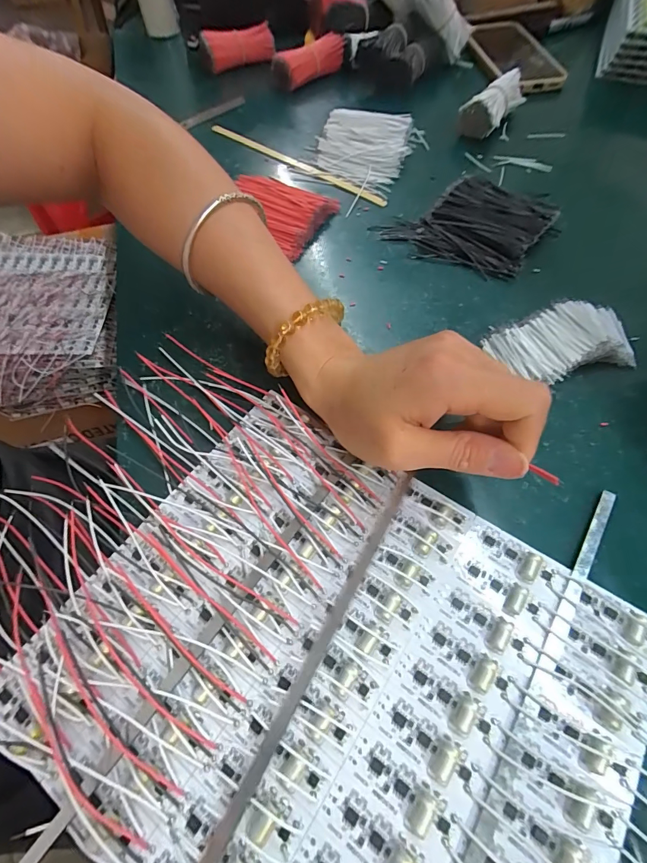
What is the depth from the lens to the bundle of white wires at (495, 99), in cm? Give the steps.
Edge pixels: (458, 132), (520, 84)
True span parallel to the image plane ≈ 7.6 cm
Apparent span = √((520 - 458)² + (132 - 84)²) = 78 px
Focal length ≈ 390 px
Distance = focal length · true span / apparent span = 390 · 7.6 / 78 = 38.0 cm
